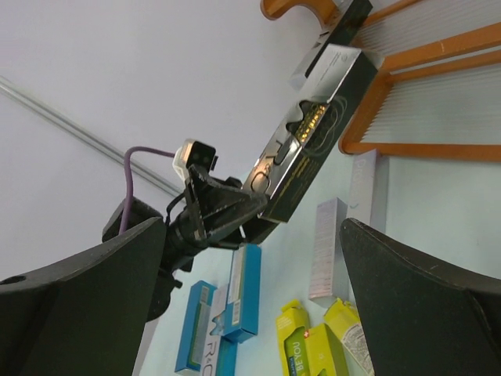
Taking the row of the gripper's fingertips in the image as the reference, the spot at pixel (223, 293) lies below it.
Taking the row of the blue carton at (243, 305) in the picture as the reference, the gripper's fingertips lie above it.
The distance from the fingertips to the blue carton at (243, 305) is 17.2 inches.
